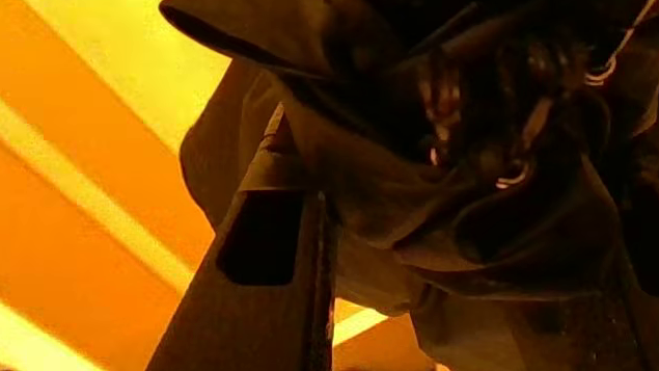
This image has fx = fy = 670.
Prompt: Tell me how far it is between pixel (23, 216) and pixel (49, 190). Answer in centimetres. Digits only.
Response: 2.2

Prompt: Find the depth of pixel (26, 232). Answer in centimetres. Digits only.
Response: 25.2

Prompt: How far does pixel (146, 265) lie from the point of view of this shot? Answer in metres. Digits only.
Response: 0.305

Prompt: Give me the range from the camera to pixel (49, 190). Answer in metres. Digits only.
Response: 0.275

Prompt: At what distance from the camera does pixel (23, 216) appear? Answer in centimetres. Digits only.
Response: 25.5

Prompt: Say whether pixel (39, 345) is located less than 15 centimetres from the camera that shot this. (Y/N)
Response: N.

